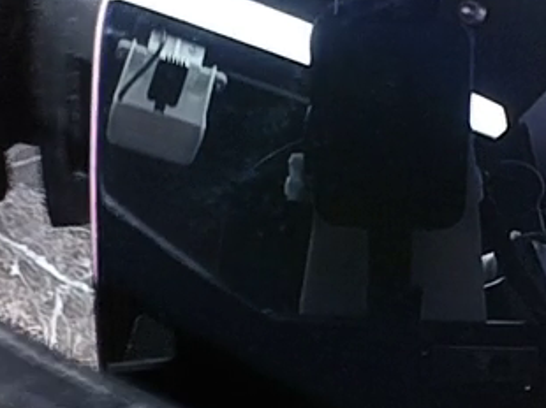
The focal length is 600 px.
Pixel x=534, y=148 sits 7.0 cm from the camera.
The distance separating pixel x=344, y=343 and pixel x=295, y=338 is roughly 0.7 cm.
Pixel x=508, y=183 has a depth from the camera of 7.2 cm.
